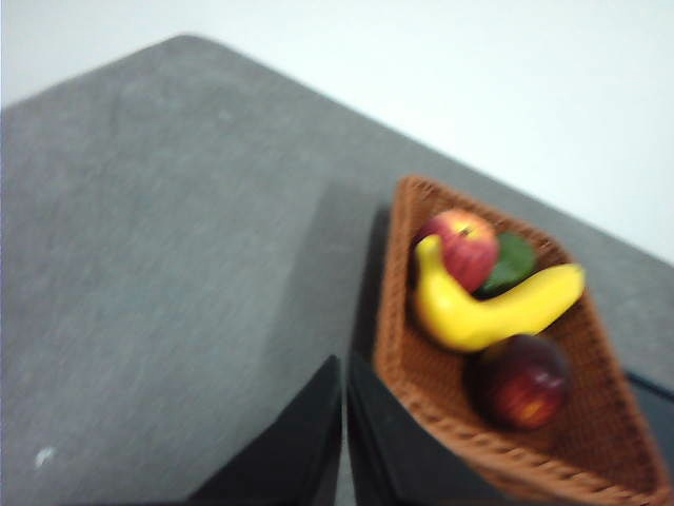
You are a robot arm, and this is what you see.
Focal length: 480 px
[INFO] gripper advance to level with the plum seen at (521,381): 16 cm.
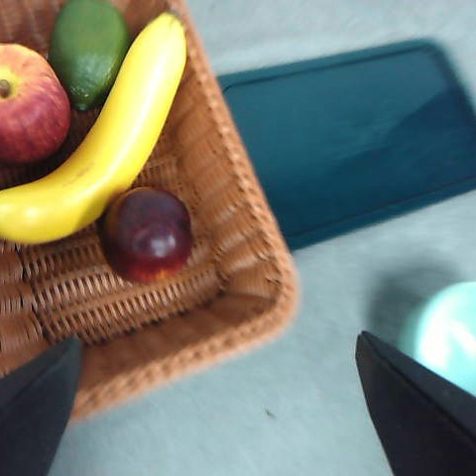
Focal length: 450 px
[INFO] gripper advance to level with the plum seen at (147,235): 15 cm.
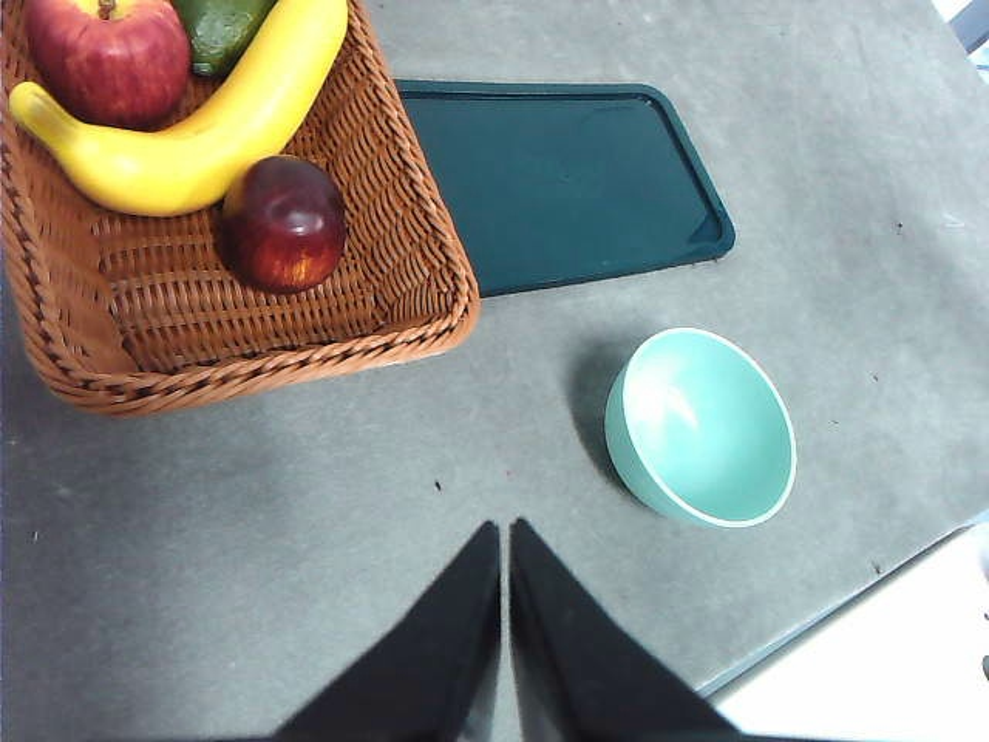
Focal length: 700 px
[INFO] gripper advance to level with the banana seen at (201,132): 26 cm.
